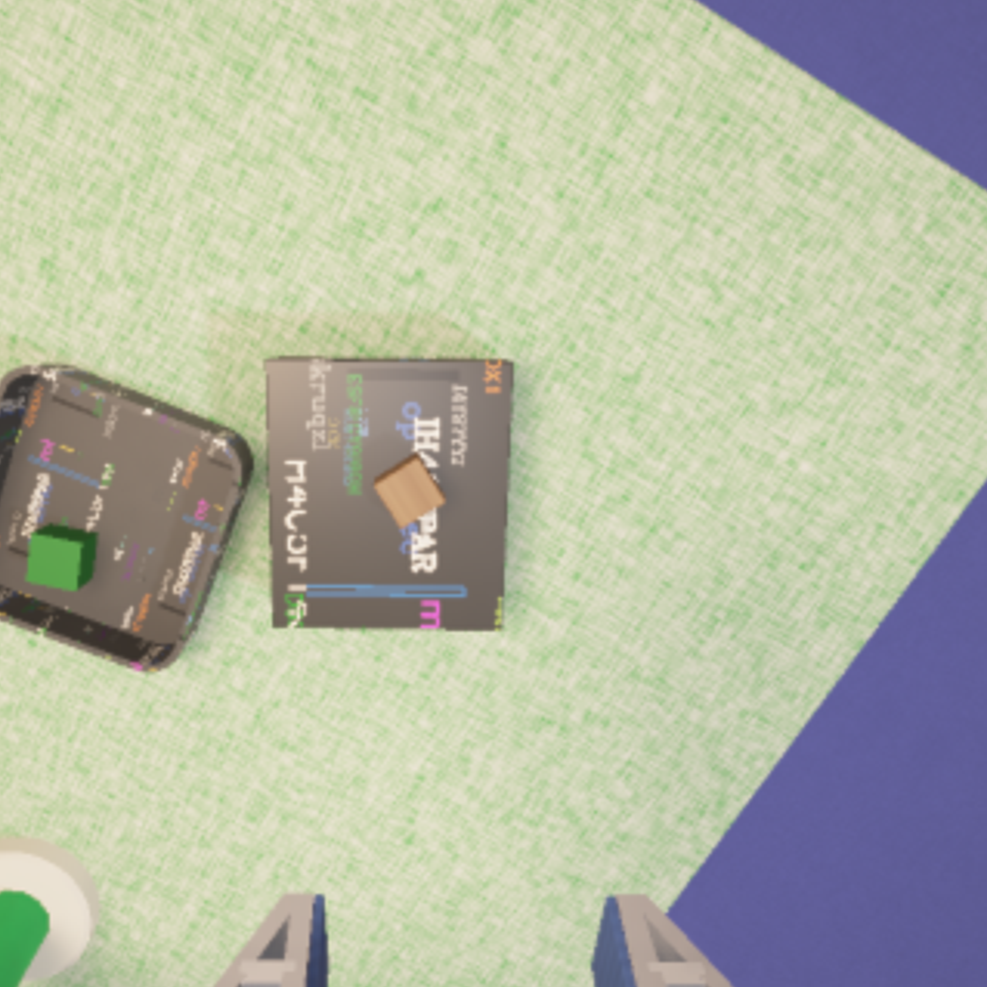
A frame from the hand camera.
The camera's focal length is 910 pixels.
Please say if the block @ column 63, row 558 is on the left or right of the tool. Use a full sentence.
To line up with the block @ column 63, row 558, the gripper must shift left.

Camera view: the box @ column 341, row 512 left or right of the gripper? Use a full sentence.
Compared with the jaws, the box @ column 341, row 512 is off to the left.

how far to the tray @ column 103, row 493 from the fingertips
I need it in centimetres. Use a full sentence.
The distance separating the tray from the fingertips is 41.0 cm.

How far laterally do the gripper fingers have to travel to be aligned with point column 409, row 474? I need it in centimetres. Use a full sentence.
The arm's lateral step to align the jaws with point column 409, row 474 is 0.3 cm left.

